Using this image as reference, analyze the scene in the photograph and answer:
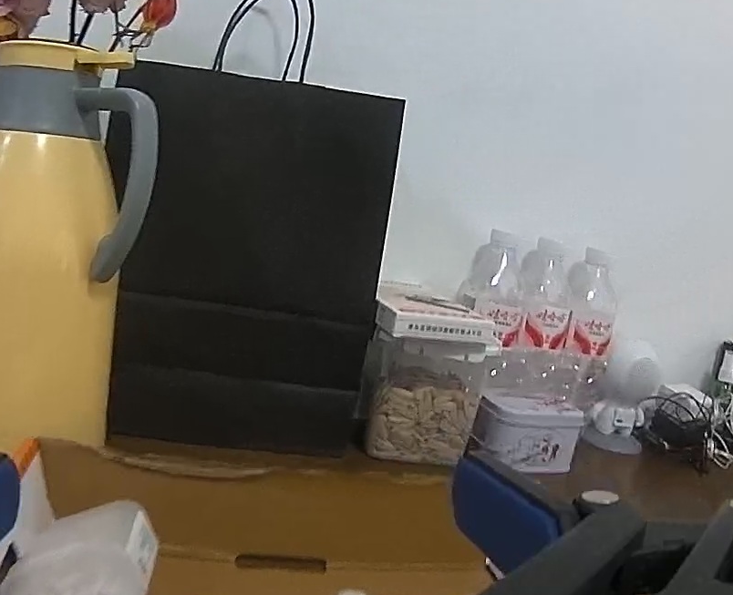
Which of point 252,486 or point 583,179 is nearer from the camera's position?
point 252,486

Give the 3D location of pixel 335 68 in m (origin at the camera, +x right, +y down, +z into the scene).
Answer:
(-0.027, -0.235, 0.675)

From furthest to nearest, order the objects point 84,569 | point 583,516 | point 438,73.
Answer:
point 438,73, point 84,569, point 583,516

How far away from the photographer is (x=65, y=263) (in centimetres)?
40.3

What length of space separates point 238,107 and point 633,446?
59.6 centimetres

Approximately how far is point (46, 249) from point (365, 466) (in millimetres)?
350

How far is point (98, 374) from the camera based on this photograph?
45.0 centimetres

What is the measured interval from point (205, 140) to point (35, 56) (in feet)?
0.61

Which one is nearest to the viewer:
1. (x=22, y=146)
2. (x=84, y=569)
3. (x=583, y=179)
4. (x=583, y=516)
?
(x=583, y=516)

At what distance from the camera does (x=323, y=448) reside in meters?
0.61

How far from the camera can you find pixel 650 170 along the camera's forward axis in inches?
31.28

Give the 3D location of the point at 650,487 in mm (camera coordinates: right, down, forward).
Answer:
(315, 201, 676)

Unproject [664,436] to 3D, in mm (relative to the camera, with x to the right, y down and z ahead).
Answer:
(383, 172, 793)

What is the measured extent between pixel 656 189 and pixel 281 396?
539 millimetres

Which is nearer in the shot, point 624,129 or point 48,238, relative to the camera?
point 48,238

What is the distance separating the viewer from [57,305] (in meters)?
0.41

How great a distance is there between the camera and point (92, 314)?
0.43m

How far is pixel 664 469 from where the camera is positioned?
2.382ft

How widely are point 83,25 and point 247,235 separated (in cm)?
22.4

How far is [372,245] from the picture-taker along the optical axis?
0.59 m

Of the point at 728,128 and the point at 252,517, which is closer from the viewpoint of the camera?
the point at 252,517

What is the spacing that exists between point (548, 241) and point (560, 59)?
0.21 metres

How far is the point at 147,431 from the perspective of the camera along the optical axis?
0.57 meters
